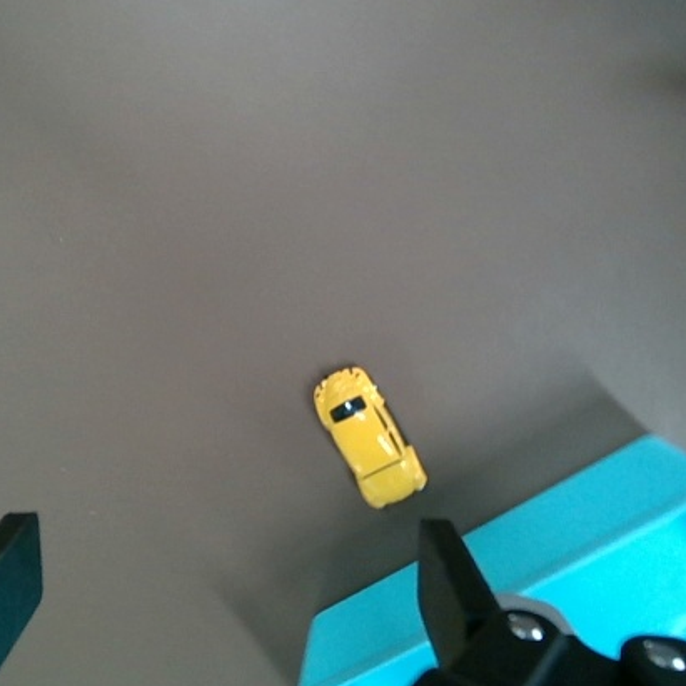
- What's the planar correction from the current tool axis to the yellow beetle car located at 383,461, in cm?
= 8.7 right / 9.0 down
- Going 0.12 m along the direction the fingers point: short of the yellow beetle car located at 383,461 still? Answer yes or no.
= yes
